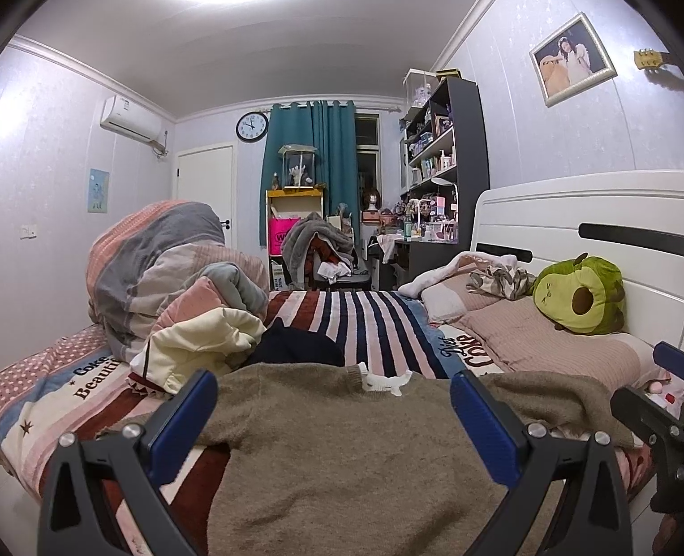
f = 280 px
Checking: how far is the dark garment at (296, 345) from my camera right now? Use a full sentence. The camera is separated from the dark garment at (296, 345) by 0.56 m.
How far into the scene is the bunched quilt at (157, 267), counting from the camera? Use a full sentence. Looking through the camera, the bunched quilt at (157, 267) is about 0.62 m away.
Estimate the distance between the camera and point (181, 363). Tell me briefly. The depth of point (181, 363) is 0.49 m.
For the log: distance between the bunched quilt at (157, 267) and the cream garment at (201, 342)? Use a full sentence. A straight line from the bunched quilt at (157, 267) to the cream garment at (201, 342) would be 0.30 m long.
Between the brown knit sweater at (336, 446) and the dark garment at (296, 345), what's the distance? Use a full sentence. The brown knit sweater at (336, 446) and the dark garment at (296, 345) are 0.24 m apart.
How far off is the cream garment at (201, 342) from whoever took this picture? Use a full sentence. The camera's distance to the cream garment at (201, 342) comes out to 0.50 m.
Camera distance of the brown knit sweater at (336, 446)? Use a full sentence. As far as I can tell, the brown knit sweater at (336, 446) is 0.38 m from the camera.
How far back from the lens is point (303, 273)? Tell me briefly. Measured from the camera, point (303, 273) is 2.20 m away.
